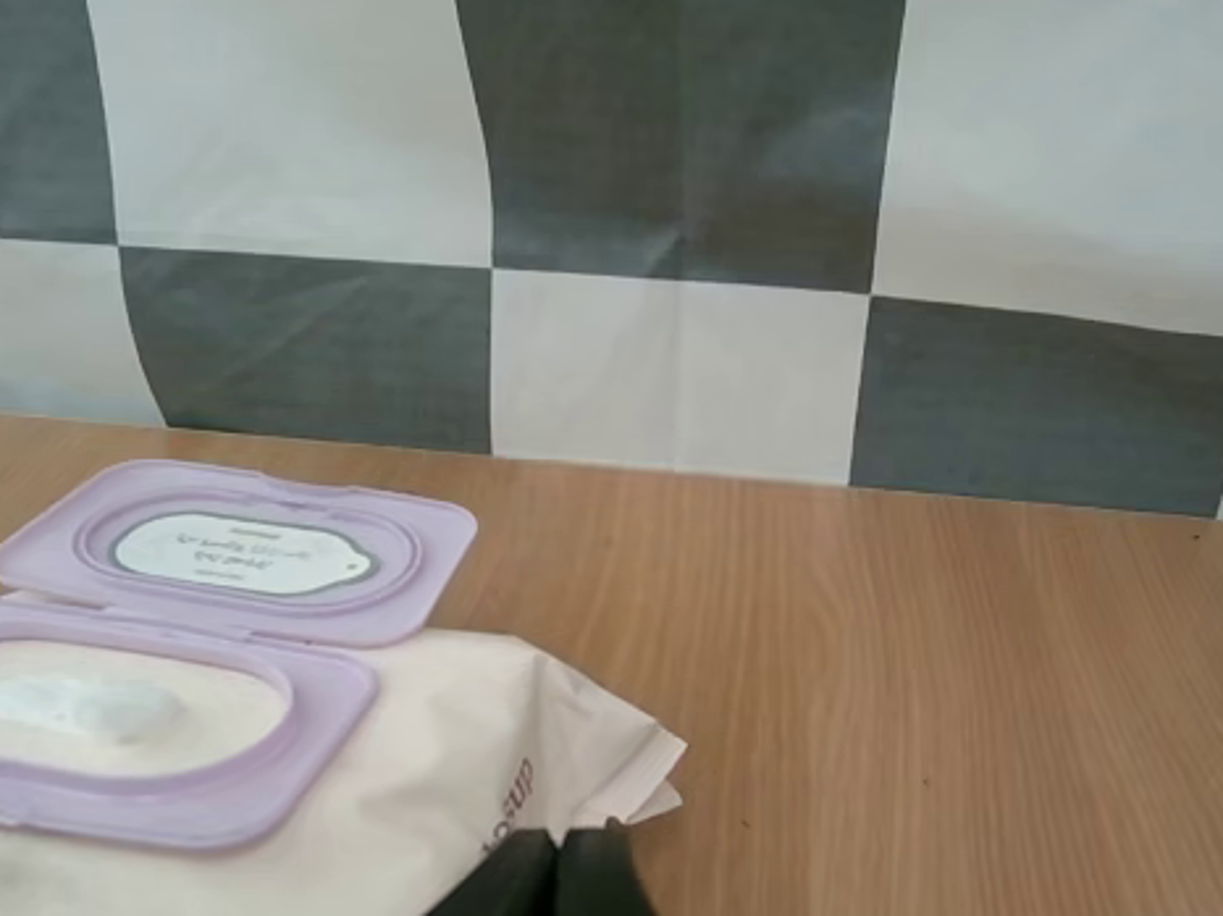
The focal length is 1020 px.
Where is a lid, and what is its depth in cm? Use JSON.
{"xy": [192, 544], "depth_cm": 26.3}
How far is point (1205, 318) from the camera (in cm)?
37.5
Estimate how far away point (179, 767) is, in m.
0.192
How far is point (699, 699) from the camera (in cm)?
31.9
